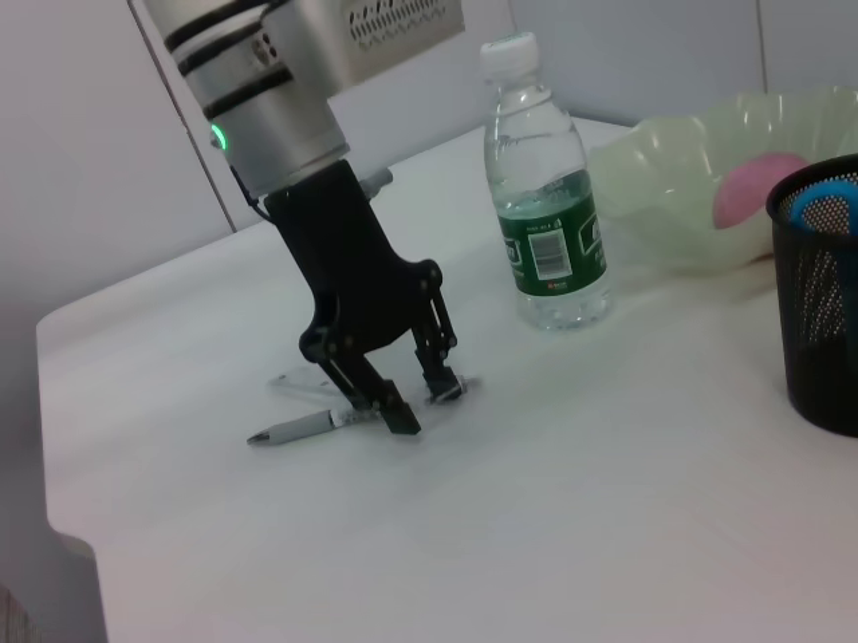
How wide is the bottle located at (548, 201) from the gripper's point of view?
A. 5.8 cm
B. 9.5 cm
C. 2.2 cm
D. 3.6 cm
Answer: A.
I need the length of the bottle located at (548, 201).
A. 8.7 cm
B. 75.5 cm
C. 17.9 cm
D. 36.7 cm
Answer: C.
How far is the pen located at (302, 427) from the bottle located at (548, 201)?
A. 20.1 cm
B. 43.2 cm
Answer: A.
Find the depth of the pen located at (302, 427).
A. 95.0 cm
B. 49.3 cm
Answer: B.
